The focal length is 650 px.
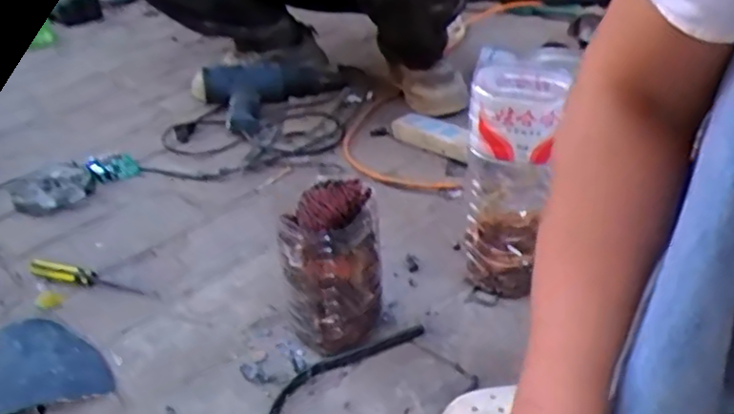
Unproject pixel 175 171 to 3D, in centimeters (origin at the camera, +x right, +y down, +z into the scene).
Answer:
(-31.8, -5.9, 108.6)

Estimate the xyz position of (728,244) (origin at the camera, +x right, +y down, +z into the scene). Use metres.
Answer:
(0.159, 0.017, 0.287)

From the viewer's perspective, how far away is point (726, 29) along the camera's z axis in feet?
0.87

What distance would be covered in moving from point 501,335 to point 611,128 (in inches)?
13.92

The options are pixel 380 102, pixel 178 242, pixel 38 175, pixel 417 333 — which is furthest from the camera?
pixel 380 102

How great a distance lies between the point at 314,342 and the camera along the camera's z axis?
0.66m

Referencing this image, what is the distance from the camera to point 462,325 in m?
0.66

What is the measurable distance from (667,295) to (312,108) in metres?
0.96

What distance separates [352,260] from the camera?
0.62m

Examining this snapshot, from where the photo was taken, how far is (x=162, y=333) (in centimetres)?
73.5

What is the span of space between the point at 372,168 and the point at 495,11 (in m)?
0.79

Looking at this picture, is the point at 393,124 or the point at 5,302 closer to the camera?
the point at 5,302

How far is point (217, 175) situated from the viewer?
3.443ft

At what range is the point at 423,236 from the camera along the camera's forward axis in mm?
791

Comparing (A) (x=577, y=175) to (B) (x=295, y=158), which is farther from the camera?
(B) (x=295, y=158)

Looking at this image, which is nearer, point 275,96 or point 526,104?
point 526,104

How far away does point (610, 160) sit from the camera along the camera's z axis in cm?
35.7

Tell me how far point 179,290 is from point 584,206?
0.57 m

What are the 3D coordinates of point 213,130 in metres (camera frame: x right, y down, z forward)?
(-0.278, -0.139, 1.180)

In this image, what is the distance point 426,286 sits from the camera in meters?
0.72

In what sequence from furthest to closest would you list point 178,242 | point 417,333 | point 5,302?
point 178,242, point 5,302, point 417,333

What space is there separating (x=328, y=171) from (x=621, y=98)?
26.27 inches

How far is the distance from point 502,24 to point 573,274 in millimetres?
1295
